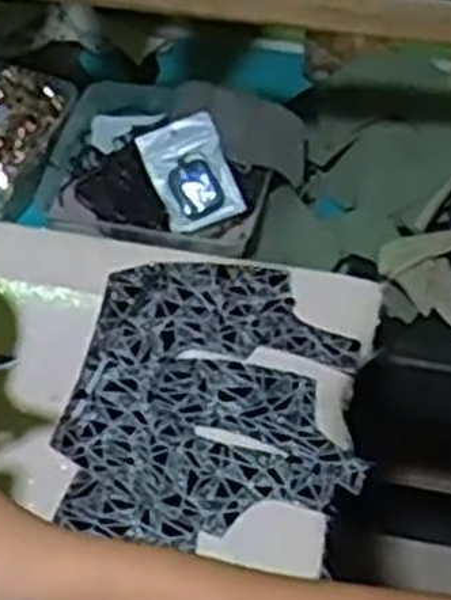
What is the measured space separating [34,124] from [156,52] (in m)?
0.221

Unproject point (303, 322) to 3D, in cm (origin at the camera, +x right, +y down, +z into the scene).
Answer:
(5.4, 1.6, 72.0)

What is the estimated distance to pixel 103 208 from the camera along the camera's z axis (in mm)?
904

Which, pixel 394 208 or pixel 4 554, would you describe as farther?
pixel 394 208

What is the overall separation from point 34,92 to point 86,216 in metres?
0.152

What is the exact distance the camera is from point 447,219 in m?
0.959

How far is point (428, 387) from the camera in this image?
874 mm

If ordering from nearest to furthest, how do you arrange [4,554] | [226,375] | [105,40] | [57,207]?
1. [4,554]
2. [226,375]
3. [57,207]
4. [105,40]

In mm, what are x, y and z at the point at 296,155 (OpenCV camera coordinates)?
(67, -137, 994)

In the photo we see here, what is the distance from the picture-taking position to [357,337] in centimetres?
71.8

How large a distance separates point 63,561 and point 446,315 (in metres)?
0.584

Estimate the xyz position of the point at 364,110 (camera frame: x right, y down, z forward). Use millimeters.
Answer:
(128, -175, 974)

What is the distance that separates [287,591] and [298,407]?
0.309 metres

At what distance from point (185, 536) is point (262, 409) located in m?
0.107

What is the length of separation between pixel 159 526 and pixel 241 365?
0.432 ft

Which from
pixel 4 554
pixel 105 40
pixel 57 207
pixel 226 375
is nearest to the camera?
pixel 4 554

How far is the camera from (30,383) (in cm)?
69.6

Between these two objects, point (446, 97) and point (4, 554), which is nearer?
point (4, 554)

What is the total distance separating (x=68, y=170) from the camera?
3.024 ft

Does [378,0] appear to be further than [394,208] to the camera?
No

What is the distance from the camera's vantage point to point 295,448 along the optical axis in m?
0.669

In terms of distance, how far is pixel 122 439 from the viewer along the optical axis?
661 millimetres

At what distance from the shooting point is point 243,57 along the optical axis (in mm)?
1122
